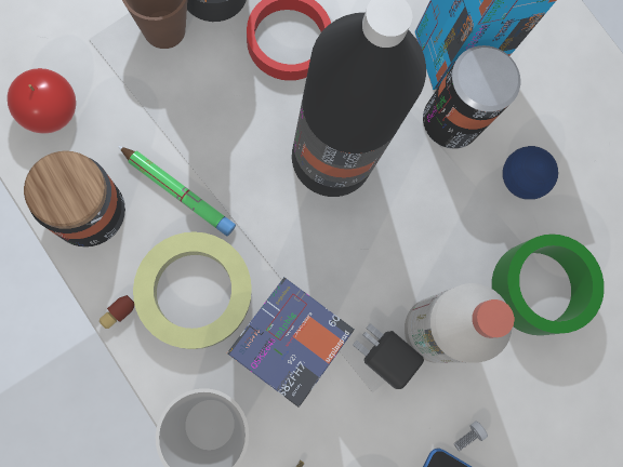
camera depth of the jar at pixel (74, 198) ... 61.6 centimeters
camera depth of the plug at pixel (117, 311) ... 67.9 centimeters
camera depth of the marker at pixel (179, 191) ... 71.0 centimeters
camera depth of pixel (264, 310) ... 50.4 centimeters
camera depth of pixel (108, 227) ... 67.2 centimeters
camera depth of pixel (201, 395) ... 61.2 centimeters
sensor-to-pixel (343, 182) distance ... 67.8 centimeters
